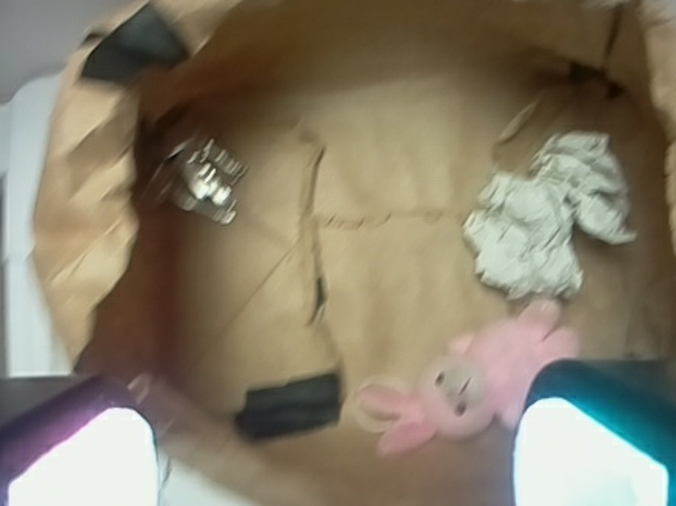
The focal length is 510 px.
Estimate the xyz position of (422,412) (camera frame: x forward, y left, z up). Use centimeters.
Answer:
(24.1, -4.0, -7.5)

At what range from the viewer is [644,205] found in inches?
8.96

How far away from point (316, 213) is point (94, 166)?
4.90 inches

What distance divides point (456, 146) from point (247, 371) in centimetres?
16.1

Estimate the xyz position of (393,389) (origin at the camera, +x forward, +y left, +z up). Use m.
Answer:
(0.256, -0.028, -0.068)

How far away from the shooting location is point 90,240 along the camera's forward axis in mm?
164

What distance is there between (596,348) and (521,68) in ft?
0.50

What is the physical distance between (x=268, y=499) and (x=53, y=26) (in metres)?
0.25

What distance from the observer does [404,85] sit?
274mm

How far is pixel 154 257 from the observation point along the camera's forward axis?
10.45 inches

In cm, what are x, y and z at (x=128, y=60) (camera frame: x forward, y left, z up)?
(16.6, 7.1, 6.6)

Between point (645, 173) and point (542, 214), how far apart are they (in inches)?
1.90

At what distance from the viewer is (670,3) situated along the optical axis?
0.27m

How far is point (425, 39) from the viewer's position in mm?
264

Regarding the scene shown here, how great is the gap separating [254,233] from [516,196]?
13.2cm

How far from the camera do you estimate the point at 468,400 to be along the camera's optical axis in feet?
0.75

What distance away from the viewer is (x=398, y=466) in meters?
0.23

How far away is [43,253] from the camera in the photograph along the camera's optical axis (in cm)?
16.8
